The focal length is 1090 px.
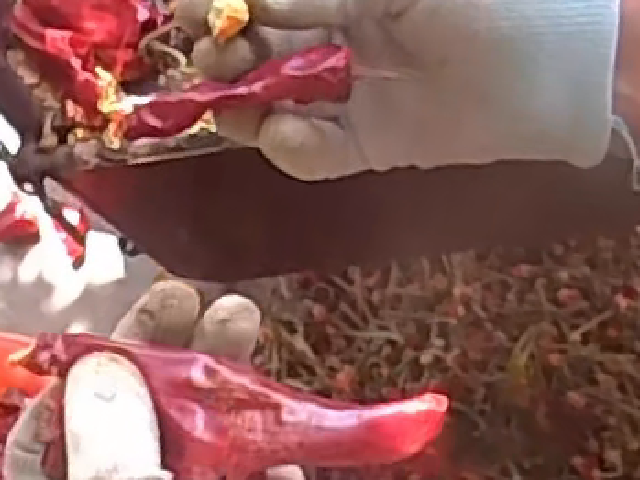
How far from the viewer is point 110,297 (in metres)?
0.943

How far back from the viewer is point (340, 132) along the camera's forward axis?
1.181 feet

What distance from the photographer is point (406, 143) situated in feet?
1.174

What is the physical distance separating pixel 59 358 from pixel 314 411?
6.9 centimetres

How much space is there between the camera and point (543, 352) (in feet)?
2.463

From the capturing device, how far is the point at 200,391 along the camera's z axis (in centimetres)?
29.3

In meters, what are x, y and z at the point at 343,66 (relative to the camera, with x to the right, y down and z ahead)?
(0.007, -0.050, 0.314)

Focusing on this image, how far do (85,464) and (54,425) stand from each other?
0.018 meters

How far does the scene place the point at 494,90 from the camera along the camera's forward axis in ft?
1.071

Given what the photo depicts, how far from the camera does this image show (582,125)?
1.063 ft

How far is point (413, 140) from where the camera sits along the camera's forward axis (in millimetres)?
356

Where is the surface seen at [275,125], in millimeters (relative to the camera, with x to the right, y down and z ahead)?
(-13, -34, 320)

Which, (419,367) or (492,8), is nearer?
(492,8)

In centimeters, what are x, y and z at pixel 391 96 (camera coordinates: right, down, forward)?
(2.3, -4.6, 34.8)

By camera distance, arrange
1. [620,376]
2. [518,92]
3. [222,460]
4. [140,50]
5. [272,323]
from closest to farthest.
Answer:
1. [222,460]
2. [518,92]
3. [140,50]
4. [620,376]
5. [272,323]

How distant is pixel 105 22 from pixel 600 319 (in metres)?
0.425

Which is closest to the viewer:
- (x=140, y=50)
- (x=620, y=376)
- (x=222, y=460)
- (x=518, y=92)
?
(x=222, y=460)

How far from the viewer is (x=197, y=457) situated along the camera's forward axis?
28.8 cm

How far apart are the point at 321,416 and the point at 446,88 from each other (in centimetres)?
11.2

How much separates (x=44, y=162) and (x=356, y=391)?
34.3 cm

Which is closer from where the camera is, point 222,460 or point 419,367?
point 222,460

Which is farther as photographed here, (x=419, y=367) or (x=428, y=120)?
(x=419, y=367)

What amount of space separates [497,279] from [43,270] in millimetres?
403
